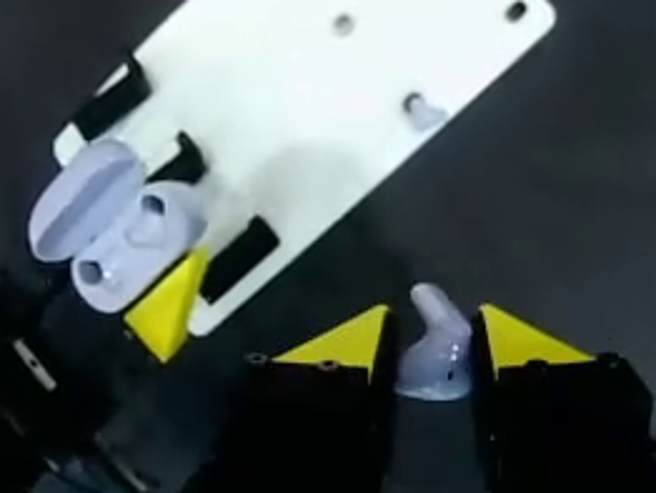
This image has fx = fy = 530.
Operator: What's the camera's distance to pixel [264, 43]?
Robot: 29.0 centimetres.
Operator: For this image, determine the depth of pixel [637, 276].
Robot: About 28.5 centimetres from the camera.
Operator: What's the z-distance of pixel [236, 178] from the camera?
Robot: Approximately 30.7 centimetres.
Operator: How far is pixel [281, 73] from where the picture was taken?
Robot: Somewhere near 29.2 centimetres.
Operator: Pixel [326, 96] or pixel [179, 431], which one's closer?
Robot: Pixel [326, 96], it seems.
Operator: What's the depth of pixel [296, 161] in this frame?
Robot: 30.0 centimetres from the camera.
